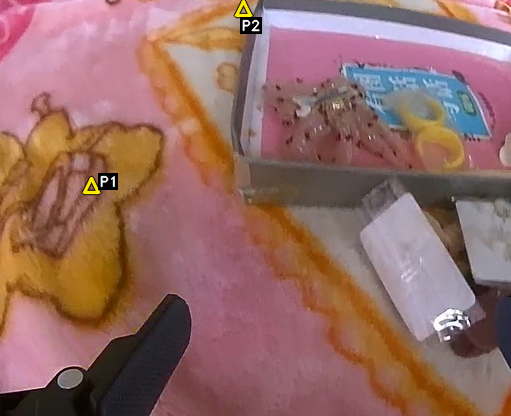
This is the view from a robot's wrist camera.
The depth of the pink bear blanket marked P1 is twenty-three centimetres.
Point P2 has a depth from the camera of thirty-nine centimetres.
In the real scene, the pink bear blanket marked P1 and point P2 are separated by twenty-seven centimetres, point to point.
